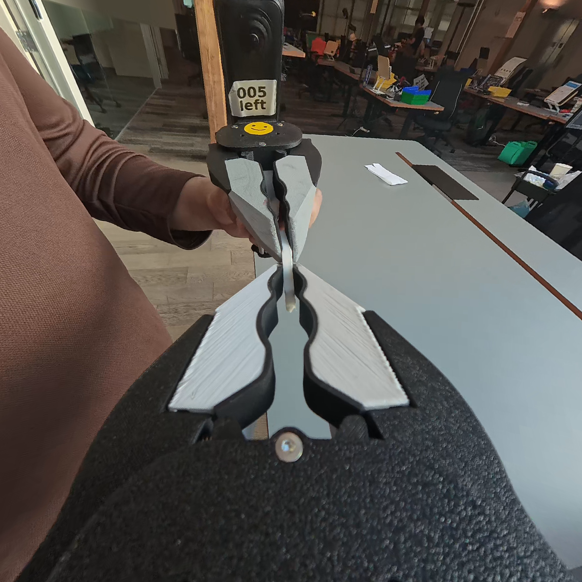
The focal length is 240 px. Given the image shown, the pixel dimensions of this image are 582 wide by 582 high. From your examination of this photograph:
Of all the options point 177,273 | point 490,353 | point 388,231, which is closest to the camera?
point 490,353

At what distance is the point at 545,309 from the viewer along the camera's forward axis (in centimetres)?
45.6

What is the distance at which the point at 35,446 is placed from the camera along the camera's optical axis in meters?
0.162

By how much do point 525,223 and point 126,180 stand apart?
938 mm

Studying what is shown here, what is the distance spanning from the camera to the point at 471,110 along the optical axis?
4516 mm

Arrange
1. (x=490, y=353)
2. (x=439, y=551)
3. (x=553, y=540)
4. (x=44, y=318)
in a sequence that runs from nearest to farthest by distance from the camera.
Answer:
(x=439, y=551) < (x=44, y=318) < (x=553, y=540) < (x=490, y=353)

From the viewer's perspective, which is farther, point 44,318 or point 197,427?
point 44,318

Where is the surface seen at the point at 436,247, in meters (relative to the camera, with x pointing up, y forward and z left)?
(0.100, 0.558, -0.331)

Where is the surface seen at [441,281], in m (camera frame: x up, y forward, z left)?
(0.019, 0.480, -0.297)

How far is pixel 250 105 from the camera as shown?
0.209 metres

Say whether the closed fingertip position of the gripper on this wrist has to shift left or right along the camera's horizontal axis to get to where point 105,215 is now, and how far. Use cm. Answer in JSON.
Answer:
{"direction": "left", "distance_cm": 24.0}

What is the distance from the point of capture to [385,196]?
70.1 centimetres

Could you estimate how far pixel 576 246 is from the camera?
2.985 feet

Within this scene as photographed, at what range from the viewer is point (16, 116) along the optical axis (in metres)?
0.172

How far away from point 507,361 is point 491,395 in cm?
7.6

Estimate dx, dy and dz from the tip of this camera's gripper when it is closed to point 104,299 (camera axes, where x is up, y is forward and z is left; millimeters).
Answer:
(-22, 65, 166)

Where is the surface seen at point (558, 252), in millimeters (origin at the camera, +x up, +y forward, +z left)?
(95, 596, -653)

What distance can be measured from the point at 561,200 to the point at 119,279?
144.0cm

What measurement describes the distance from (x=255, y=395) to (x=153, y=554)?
3.4 centimetres

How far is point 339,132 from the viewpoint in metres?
4.001

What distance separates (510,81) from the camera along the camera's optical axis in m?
4.516

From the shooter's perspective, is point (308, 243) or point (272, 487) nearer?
point (272, 487)

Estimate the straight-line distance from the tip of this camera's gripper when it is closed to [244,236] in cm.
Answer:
15.4

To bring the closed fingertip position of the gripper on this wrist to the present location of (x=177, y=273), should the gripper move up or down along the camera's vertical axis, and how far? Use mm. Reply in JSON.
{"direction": "up", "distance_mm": 110}

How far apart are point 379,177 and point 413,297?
20.10 inches

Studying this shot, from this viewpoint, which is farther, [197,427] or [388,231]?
[388,231]

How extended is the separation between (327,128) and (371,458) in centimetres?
494.3
